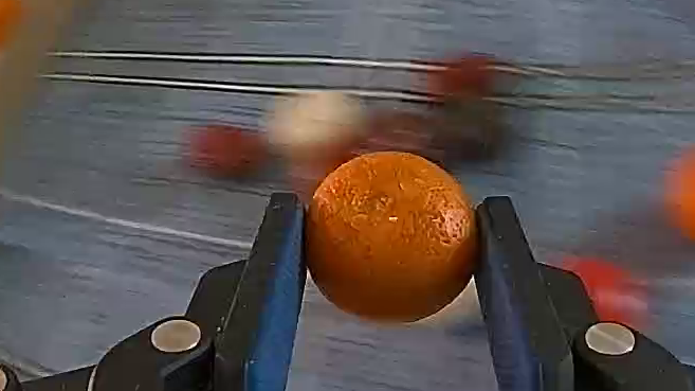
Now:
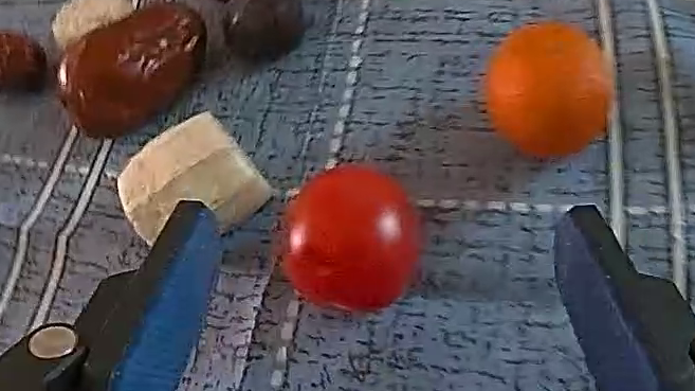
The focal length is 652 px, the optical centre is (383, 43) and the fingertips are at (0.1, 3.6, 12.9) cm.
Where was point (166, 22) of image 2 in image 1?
[389, 128]
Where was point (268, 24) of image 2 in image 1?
[492, 136]
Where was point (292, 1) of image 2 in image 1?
[505, 114]
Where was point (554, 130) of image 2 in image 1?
out of view
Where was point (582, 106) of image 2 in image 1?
out of view
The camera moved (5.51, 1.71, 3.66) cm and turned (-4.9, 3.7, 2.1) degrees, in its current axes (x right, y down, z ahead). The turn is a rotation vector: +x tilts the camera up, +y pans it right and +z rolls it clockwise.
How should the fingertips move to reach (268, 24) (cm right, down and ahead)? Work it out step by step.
Same point in image 1: (492, 136)
Lens distortion: small
Without the rotation = (492, 136) rotated by (4.9, -3.7, -2.1) degrees = (451, 76)
Parallax in x = 451 - 268 = 183 px
Pixels from centre = 451 - 383 = 68 px
Depth = (focal length * move right - pixels from centre * move ahead) / parallax = (652 * 5.51 - 68 * 3.66) / 183 = (3592.52 - 248.88) / 183 = 3343.64 / 183 = 18.3 cm
Right of the camera = (x - centre x) * depth / focal length = (268 - 383) * 18.3 / 652 = -3.2 cm
Down from the camera = (y - centre y) * depth / focal length = (24 - 43) * 18.3 / 652 = -0.5 cm
From the fingertips = (right, down, depth) - fingertips = (-3.2, -0.5, 18.3) - (0.1, 3.6, 12.9) = (-3.3, -4.1, 5.4) cm
Between the fingers? no
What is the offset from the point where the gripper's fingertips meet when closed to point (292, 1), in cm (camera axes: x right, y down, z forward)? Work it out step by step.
Same point in image 1: (505, 114)
Lens distortion: small
Without the rotation = (505, 114) rotated by (4.9, -3.7, -2.1) degrees = (463, 54)
Parallax in x = 463 - 292 = 171 px
Pixels from centre = 463 - 383 = 80 px
Depth = (focal length * move right - pixels from centre * move ahead) / parallax = (652 * 5.51 - 80 * 3.66) / 171 = (3592.52 - 292.8) / 171 = 3299.72 / 171 = 19.3 cm
Right of the camera = (x - centre x) * depth / focal length = (292 - 383) * 19.3 / 652 = -2.7 cm
Down from the camera = (y - centre y) * depth / focal length = (1 - 43) * 19.3 / 652 = -1.2 cm
From the fingertips = (right, down, depth) - fingertips = (-2.7, -1.2, 19.3) - (0.1, 3.6, 12.9) = (-2.8, -4.8, 6.4) cm
Between the fingers? no
